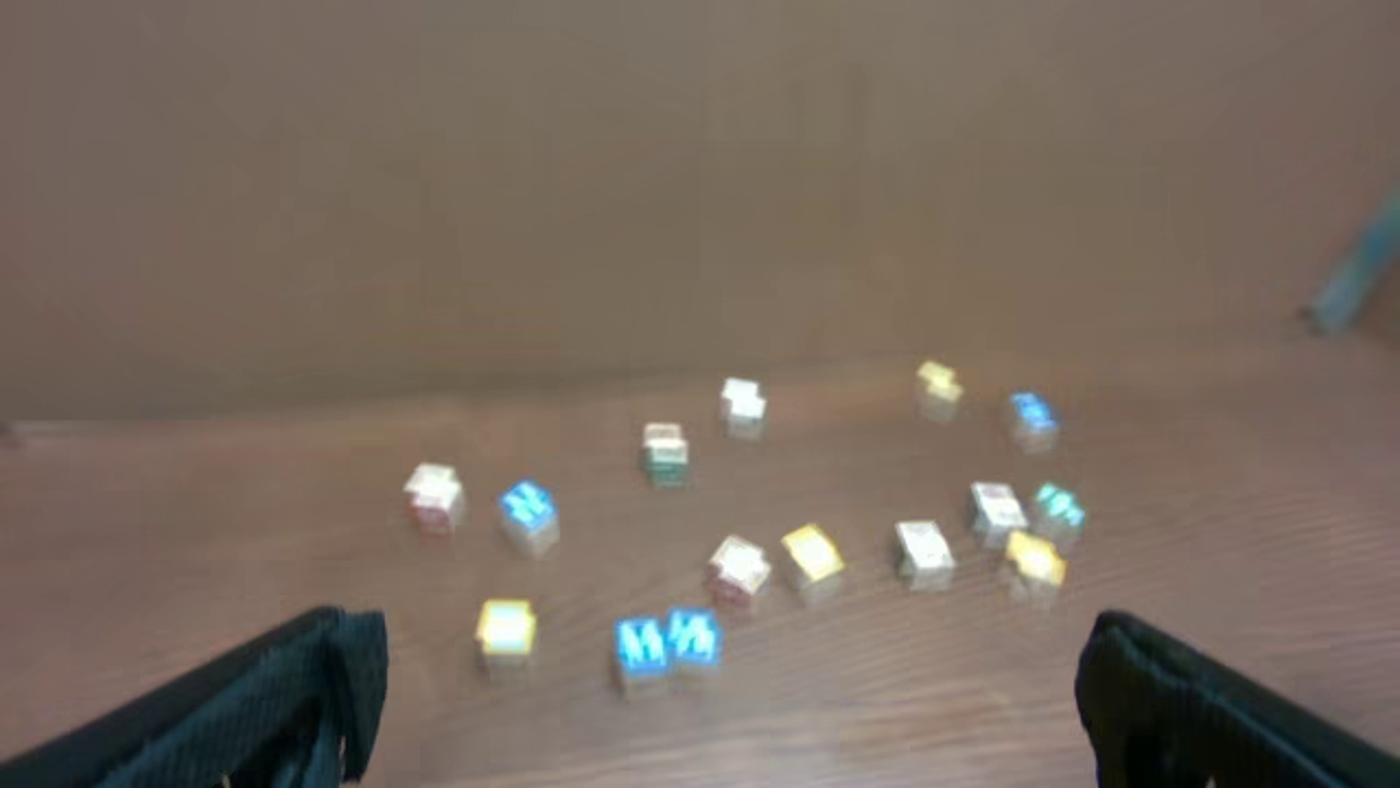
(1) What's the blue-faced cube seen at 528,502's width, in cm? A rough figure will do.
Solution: 5cm
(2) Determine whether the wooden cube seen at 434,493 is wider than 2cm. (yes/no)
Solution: Yes
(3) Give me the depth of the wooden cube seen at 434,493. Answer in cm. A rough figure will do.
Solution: 55cm
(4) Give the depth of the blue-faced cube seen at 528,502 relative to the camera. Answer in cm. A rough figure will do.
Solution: 56cm
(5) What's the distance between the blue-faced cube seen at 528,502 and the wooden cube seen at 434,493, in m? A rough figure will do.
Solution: 0.07m
